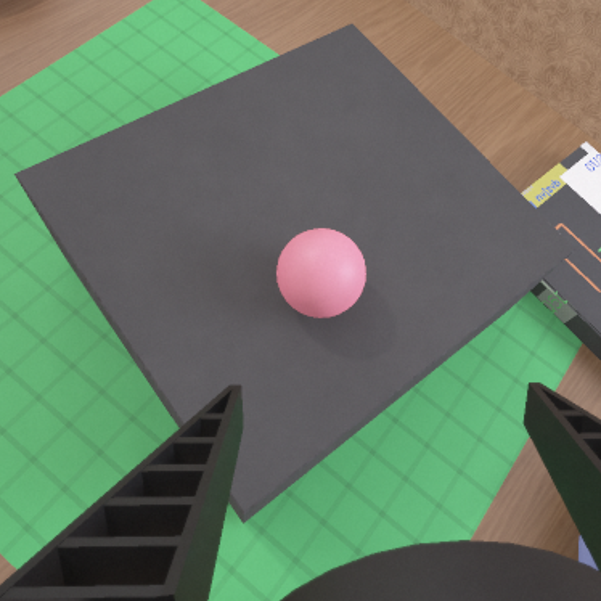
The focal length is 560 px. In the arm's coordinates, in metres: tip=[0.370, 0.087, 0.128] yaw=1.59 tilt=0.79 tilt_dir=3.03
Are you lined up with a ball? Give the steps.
Ball: at (320, 273)
Going straight down, the gripper lands at: (304, 486)
Gap right in the picture ≈ -0.007 m, ignoring height (the point only appears right of the landing spot because of the viewpoint)
Gap up in the picture ≈ 0.070 m
Picture right, in the arm's axes = (cos(yaw), sin(yaw)) = (cos(1.59), sin(1.59)) = (-0.019, 1.000)
Picture up, in the arm's axes = (-sin(yaw), cos(yaw)) = (-1.000, -0.019)
Move = gap right * picture right + gap up * picture up = -0.007 * (-0.019, 1.000) + 0.070 * (-1.000, -0.019) = (-0.070, -0.008) m
New position = tip + move = (0.370, 0.087) + (-0.070, -0.008) = (0.300, 0.079) m
Distance to move = sqrt((-0.070)^2 + (-0.008)^2) = 0.070 m
Lined up (within 0.02 m)? 0.070 >= 0.02, so no
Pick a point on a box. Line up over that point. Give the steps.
Box: at (225, 217)
Going straight down, the gripper lands at: (304, 486)
Gap right in the picture ≈ -0.050 m
Gap up in the picture ≈ 0.117 m
Picture right, in the arm's axes = (cos(yaw), sin(yaw)) = (cos(1.59), sin(1.59)) = (-0.019, 1.000)
Picture up, in the arm's axes = (-sin(yaw), cos(yaw)) = (-1.000, -0.019)
Move = gap right * picture right + gap up * picture up = -0.050 * (-0.019, 1.000) + 0.117 * (-1.000, -0.019) = (-0.116, -0.052) m
New position = tip + move = (0.370, 0.087) + (-0.116, -0.052) = (0.254, 0.035) m
Distance to move = sqrt((-0.116)^2 + (-0.052)^2) = 0.127 m
Already lined up (within 0.02 m)? 0.127 >= 0.02, so no
